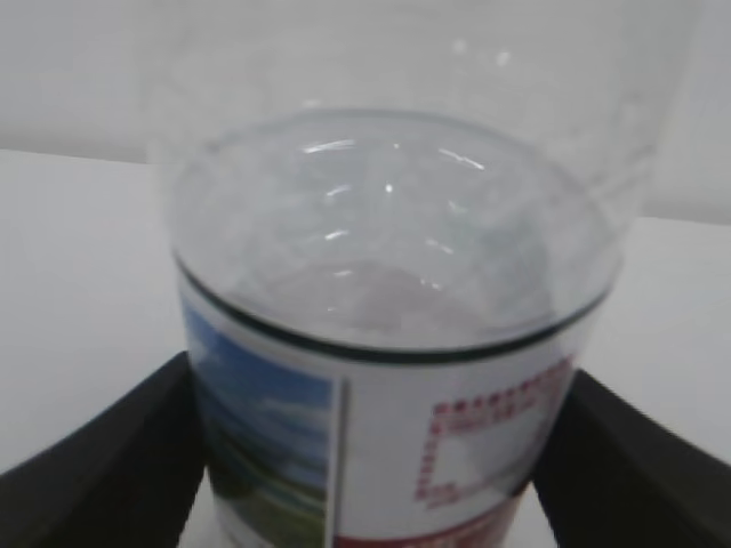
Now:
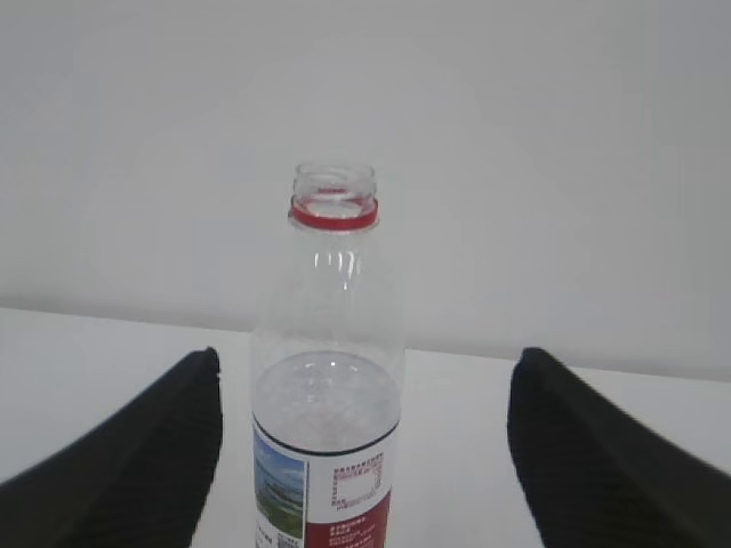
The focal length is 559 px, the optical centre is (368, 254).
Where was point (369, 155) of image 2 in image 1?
out of view
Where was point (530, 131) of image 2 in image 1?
out of view
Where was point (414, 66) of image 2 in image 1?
out of view
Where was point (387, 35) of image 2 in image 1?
out of view
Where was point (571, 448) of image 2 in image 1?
on the gripper
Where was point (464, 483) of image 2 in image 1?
hidden
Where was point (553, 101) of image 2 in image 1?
out of view
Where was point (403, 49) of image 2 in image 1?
out of view
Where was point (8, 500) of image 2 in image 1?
on the gripper
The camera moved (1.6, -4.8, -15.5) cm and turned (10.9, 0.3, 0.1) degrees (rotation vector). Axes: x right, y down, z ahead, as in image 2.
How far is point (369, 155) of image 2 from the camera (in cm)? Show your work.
In image 1: out of view, so can't triangulate
Depth by eye ≈ 42.1 cm
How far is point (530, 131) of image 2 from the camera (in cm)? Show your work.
In image 1: out of view, so can't triangulate
Depth by eye ≈ 40.1 cm
